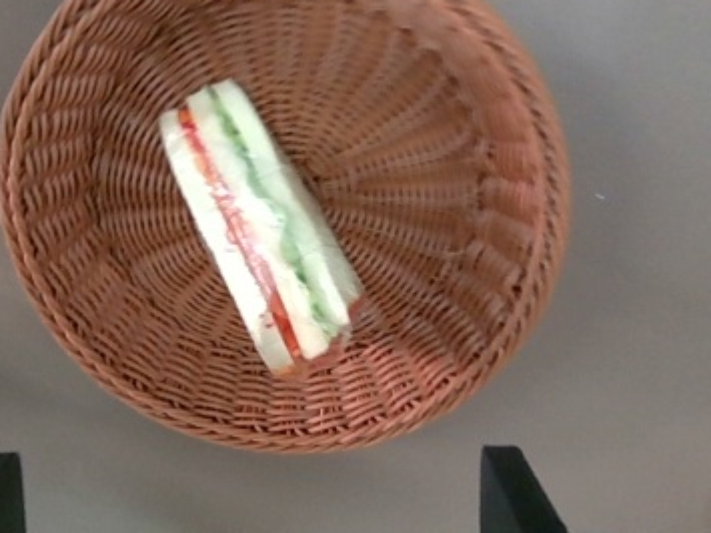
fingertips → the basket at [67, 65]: 0.274 m.
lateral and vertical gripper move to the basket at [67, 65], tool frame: Left 0.106 m, then up 0.069 m.
